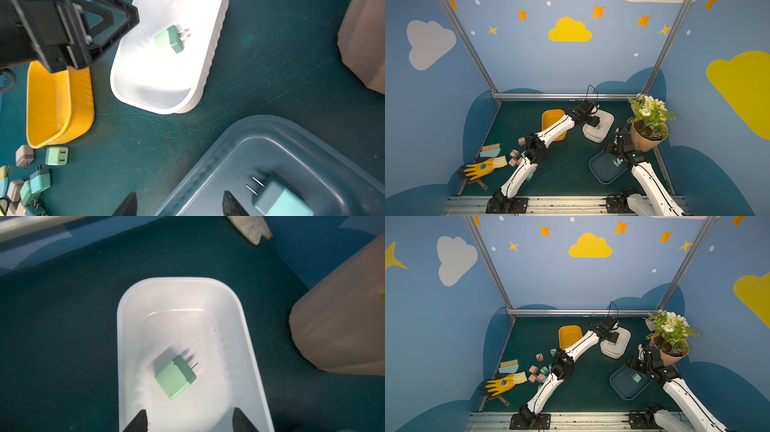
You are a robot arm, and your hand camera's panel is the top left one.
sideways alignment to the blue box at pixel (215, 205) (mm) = 54 to the right
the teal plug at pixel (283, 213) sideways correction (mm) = 116 to the right
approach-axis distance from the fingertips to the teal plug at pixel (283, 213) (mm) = 42
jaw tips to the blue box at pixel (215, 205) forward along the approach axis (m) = 0.081
